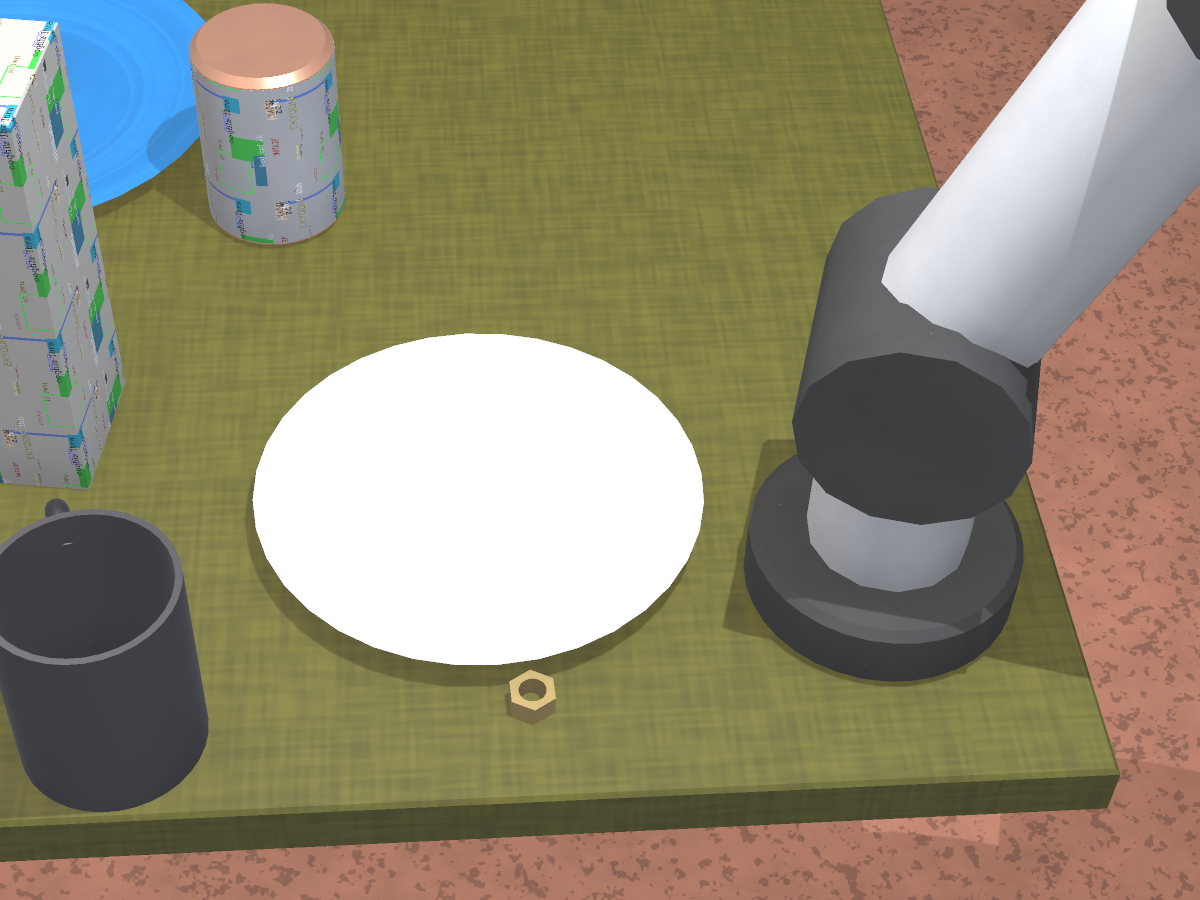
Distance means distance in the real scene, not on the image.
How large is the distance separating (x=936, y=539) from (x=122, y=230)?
19.25 inches

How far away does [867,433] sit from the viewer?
803mm

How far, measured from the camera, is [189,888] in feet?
4.944

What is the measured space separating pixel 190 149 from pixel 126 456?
24.1 cm

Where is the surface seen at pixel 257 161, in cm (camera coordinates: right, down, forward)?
(-17.8, -15.0, 104.2)

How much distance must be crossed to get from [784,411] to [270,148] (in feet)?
0.974

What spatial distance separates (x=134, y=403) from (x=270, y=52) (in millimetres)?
192

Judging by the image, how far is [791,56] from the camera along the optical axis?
1.228 metres

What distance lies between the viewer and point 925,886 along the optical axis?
5.024 feet

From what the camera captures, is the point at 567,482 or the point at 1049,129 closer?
the point at 1049,129

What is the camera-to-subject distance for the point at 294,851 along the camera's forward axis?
153.2 cm

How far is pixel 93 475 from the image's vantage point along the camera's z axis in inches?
38.02

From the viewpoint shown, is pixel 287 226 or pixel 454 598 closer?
pixel 454 598

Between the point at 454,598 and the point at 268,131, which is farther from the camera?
the point at 268,131

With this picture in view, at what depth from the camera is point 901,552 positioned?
2.857 ft

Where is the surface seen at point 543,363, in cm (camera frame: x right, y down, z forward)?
(-2.8, -4.4, 101.3)

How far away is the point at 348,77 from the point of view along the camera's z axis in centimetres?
119.6
